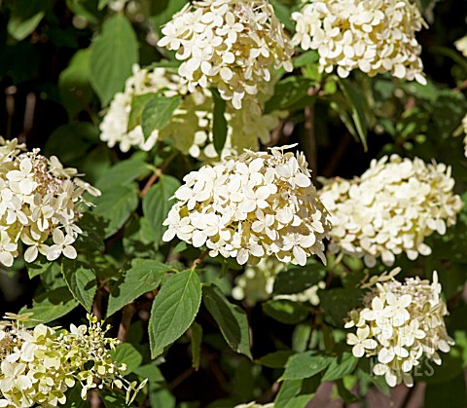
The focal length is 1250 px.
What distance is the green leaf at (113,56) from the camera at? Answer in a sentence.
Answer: Judging by eye, the green leaf at (113,56) is 1218mm from the camera.
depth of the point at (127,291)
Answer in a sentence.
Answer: The camera is separated from the point at (127,291) by 933mm.
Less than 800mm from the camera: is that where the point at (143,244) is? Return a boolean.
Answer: false
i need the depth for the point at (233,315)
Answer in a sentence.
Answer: In this image, the depth of the point at (233,315) is roughly 973mm.
